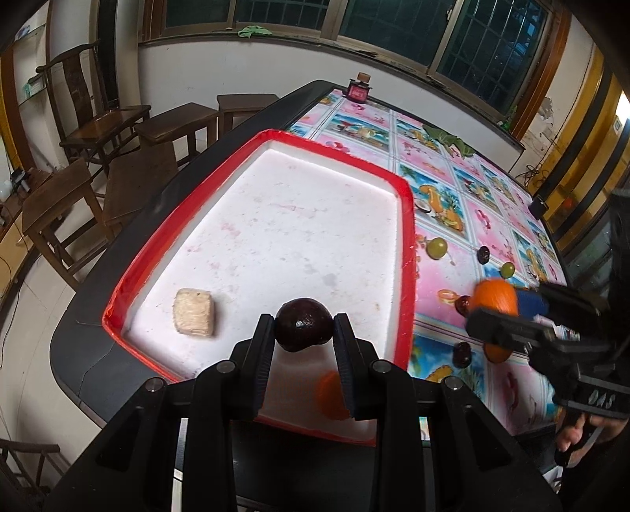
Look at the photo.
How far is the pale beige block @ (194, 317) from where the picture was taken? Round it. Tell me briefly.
14cm from the camera.
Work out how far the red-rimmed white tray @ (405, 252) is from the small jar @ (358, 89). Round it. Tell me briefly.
54cm
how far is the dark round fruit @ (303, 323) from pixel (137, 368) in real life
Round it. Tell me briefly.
Just about 13cm.
